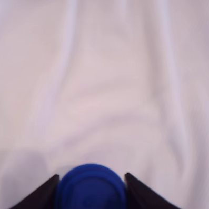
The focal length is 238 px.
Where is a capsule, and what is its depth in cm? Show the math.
Location: (91, 203)
Edge pixels: (54, 204), (127, 204)
Span in the image = 127 - 54 = 73 px
True span ~ 3.2 cm
Distance from the camera = focal length * true span / span in the image = 238 * 3.2 / 73 = 10.4 cm
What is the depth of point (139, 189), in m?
0.108
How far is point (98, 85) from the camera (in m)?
0.188
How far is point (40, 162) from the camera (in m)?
0.177
